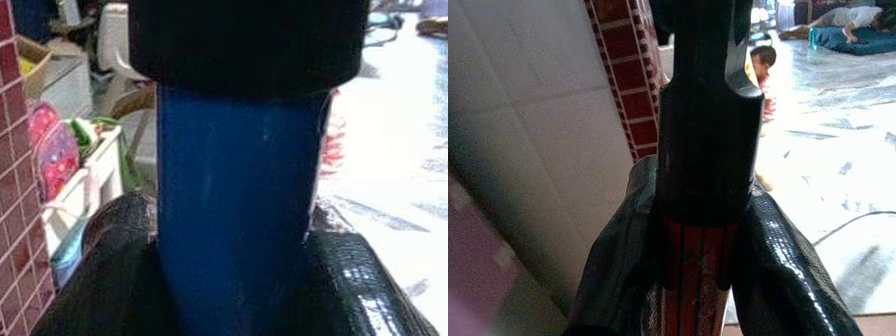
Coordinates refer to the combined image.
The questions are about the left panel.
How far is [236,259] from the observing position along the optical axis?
0.209 ft

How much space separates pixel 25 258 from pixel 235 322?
2.295 ft

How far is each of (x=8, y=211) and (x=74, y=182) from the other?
1.077ft

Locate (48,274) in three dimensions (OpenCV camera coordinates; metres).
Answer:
(-0.268, 0.162, 0.787)

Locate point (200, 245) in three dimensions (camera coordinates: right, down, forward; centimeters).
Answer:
(-0.3, 0.9, 6.4)

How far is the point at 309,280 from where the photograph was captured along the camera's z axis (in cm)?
6.8

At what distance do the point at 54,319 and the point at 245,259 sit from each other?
2.3cm

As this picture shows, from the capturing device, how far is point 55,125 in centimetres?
95.3

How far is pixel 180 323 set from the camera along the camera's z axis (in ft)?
0.233

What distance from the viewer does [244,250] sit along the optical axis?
6.3 cm

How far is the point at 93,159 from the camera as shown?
1.054 metres

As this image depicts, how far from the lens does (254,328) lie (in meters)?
0.069

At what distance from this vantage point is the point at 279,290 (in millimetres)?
67

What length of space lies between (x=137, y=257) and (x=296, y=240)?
1.9cm
